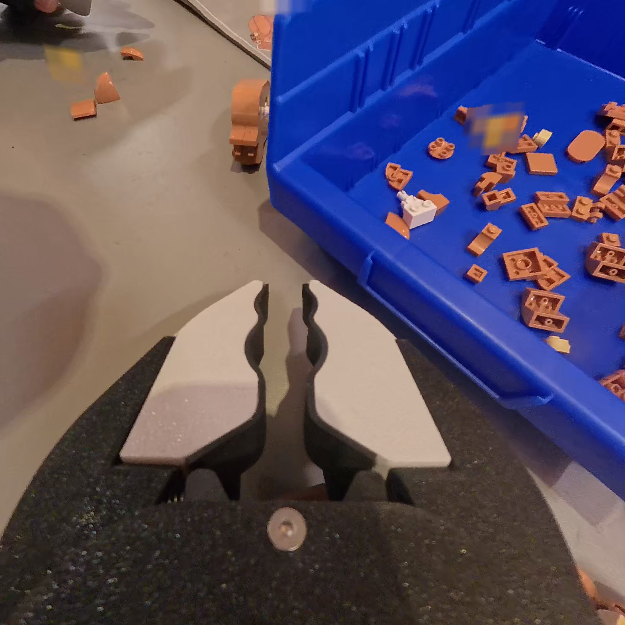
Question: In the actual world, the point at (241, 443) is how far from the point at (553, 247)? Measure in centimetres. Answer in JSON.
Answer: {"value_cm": 20.9}

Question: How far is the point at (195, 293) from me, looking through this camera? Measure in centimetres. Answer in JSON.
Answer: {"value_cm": 17.2}

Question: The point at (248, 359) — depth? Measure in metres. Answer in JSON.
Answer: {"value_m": 0.088}

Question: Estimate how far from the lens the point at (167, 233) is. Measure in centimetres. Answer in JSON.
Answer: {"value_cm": 18.5}

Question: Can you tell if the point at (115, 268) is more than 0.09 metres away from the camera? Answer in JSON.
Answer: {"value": true}

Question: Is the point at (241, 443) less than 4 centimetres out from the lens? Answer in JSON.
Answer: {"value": false}

